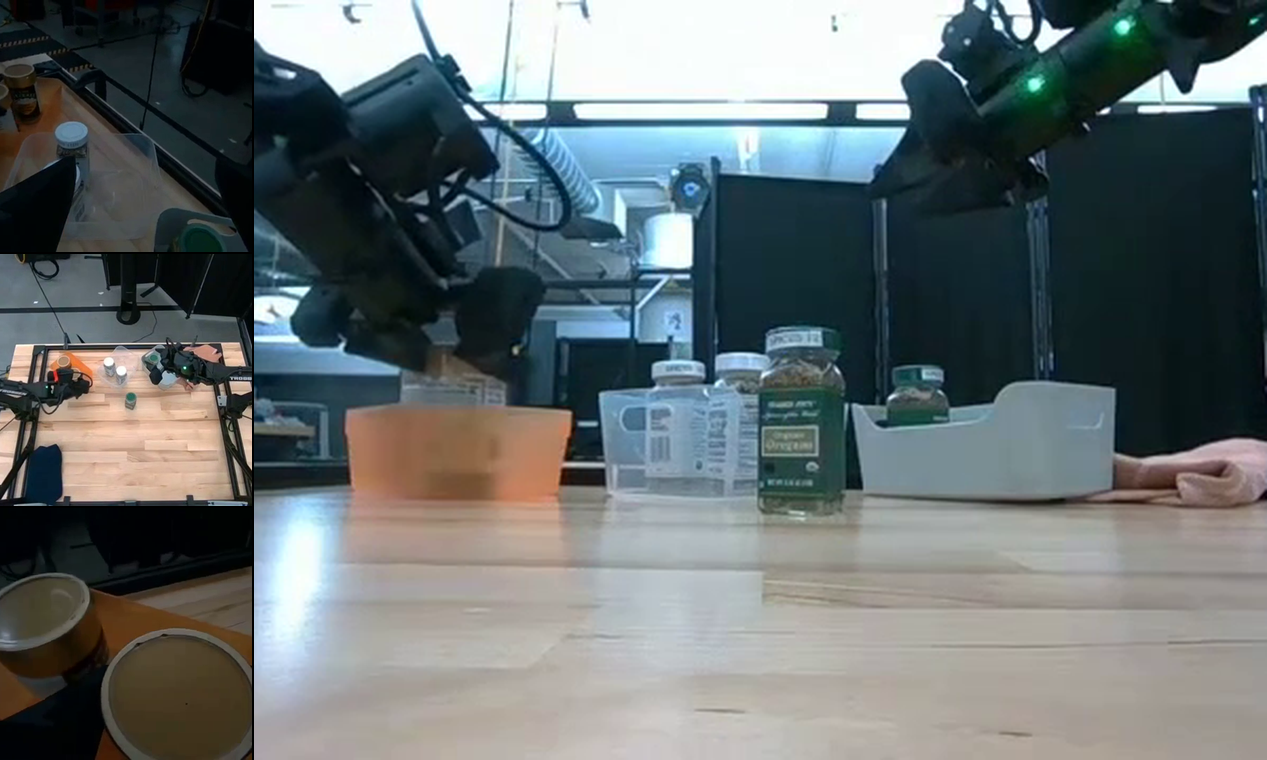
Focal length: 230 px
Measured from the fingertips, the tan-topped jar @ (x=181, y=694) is 27 mm away.
